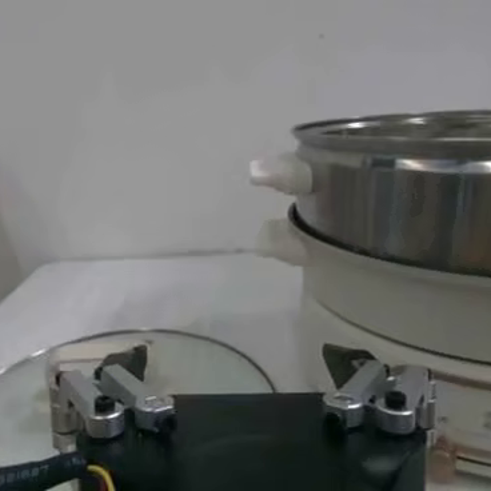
Q: width check, the white side handle at (x=282, y=172) vs 3.4 centimeters: is it wider
Reply YES or NO.
A: YES
Q: Say how far the white side handle at (x=282, y=172) is from the lid at (x=478, y=127).
A: Straight line: 25 centimeters.
Q: the depth at the white side handle at (x=282, y=172)?
A: The white side handle at (x=282, y=172) sits about 32 centimeters away.
